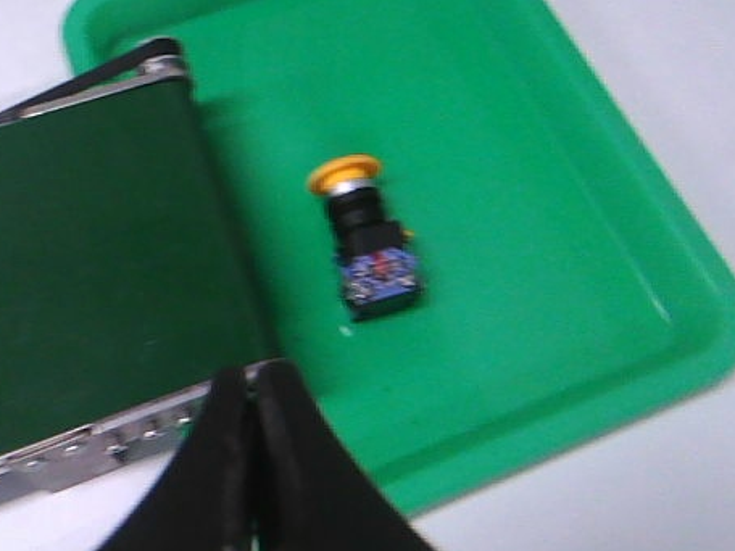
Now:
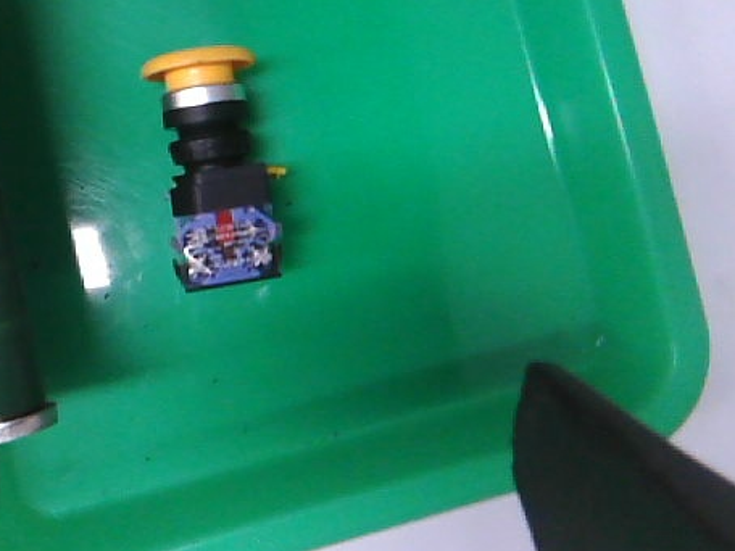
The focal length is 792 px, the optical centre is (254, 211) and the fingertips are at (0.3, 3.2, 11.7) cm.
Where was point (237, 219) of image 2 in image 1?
[387, 256]
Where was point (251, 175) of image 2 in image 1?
[390, 229]
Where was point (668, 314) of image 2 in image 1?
[715, 288]
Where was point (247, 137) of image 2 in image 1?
[383, 212]
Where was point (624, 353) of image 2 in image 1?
[690, 320]
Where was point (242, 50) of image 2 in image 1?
[370, 157]
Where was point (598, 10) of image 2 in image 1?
[603, 113]
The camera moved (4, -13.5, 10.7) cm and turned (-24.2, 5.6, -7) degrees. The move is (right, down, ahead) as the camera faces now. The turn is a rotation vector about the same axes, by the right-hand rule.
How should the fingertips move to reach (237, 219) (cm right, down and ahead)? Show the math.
In image 1: (387, 256)
Lens distortion: small
With the camera's turn undone = (387, 256) rotated by (24.2, -5.6, 7) degrees = (328, -77)
Parallax in y = -77 - 219 = -296 px
Pixels from centre = -77 - 211 = -288 px
Depth = (focal length * move down - pixels from centre * move ahead) / parallax = (792 * (-13.5) - (-288) * 10.7) / (-296) = (-10692 - (-3081.6)) / (-296) = -7610.4 / (-296) = 25.7 cm
Right of the camera = (x - centre x) * depth / focal length = (237 - 254) * 25.7 / 792 = -0.6 cm
Down from the camera = (y - centre y) * depth / focal length = (219 - 211) * 25.7 / 792 = 0.3 cm
From the fingertips = (right, down, depth) - fingertips = (-0.6, 0.3, 25.7) - (0.3, 3.2, 11.7) = (-0.9, -2.9, 14.0) cm
Between the fingers? no
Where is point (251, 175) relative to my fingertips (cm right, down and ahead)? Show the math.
In image 1: (390, 229)
Lens distortion: small
With the camera's turn undone = (390, 229) rotated by (24.2, -5.6, 7) degrees = (336, -107)
Parallax in y = -107 - 175 = -282 px
Pixels from centre = -107 - 211 = -318 px
Depth = (focal length * move down - pixels from centre * move ahead) / parallax = (792 * (-13.5) - (-318) * 10.7) / (-282) = (-10692 - (-3402.6)) / (-282) = -7289.4 / (-282) = 25.8 cm
Right of the camera = (x - centre x) * depth / focal length = (251 - 254) * 25.8 / 792 = -0.1 cm
Down from the camera = (y - centre y) * depth / focal length = (175 - 211) * 25.8 / 792 = -1.2 cm
From the fingertips = (right, down, depth) - fingertips = (-0.1, -1.2, 25.8) - (0.3, 3.2, 11.7) = (-0.4, -4.4, 14.1) cm
Between the fingers? no
